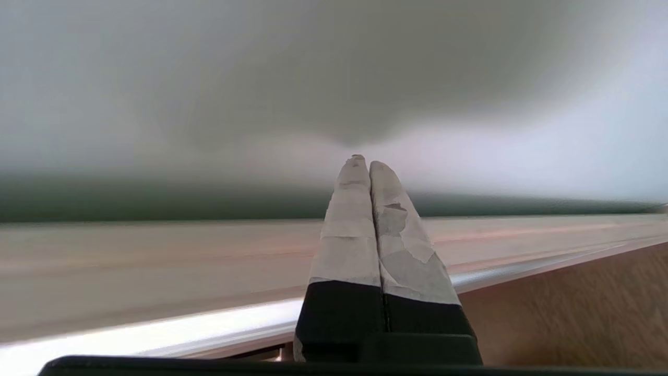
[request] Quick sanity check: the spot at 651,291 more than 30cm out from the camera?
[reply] yes
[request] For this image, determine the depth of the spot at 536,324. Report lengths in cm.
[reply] 75.5cm
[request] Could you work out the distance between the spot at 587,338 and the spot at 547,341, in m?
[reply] 0.080m
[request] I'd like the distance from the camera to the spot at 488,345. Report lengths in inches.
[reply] 33.2in
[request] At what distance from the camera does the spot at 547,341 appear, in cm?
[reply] 73.5cm
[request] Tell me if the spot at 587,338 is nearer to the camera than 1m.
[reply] yes
